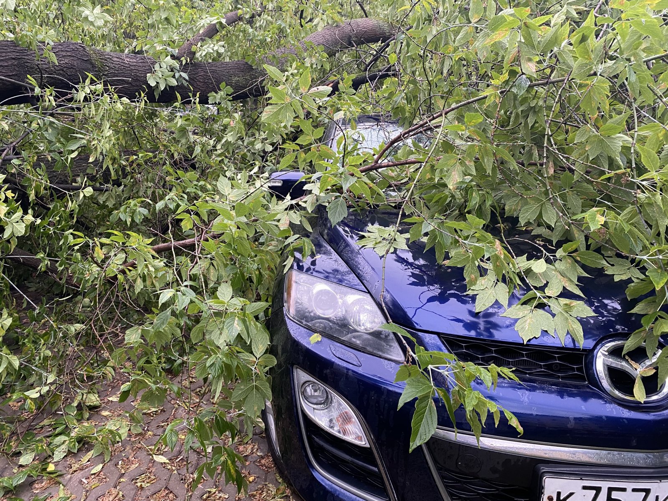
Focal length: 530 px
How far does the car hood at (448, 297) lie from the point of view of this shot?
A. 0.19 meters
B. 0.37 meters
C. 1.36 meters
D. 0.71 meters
C
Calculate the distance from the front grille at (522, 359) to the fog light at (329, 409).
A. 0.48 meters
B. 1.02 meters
A
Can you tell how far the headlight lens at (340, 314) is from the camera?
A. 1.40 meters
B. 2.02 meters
A
